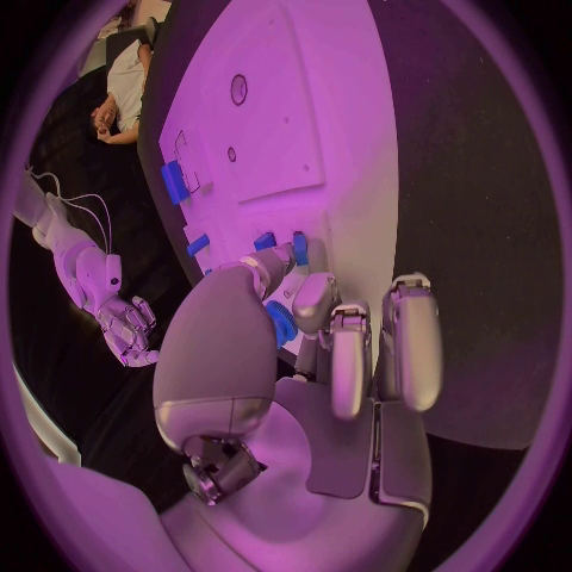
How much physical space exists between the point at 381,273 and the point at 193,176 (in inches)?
9.17

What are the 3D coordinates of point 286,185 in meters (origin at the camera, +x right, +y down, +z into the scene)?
(-0.002, -0.065, 0.120)

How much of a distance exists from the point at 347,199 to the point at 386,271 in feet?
0.178

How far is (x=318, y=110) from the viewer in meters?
0.083

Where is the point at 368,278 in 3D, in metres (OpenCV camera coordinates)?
(0.068, -0.005, 0.128)

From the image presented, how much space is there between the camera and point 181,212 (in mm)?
319

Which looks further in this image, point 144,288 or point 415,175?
point 144,288

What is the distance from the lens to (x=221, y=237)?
24.0 centimetres

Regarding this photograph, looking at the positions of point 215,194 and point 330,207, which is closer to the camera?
point 330,207

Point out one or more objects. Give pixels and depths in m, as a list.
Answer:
- board (346, 119): 0.078 m

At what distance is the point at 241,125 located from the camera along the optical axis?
0.113 metres

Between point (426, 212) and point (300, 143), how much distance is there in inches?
3.64

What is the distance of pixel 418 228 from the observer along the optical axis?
0.282ft

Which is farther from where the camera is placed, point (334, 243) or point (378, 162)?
point (334, 243)

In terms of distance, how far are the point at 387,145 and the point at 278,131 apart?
77 mm

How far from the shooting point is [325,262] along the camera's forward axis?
0.432ft

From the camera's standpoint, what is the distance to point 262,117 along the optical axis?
0.099m

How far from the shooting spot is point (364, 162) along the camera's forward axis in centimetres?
8.6
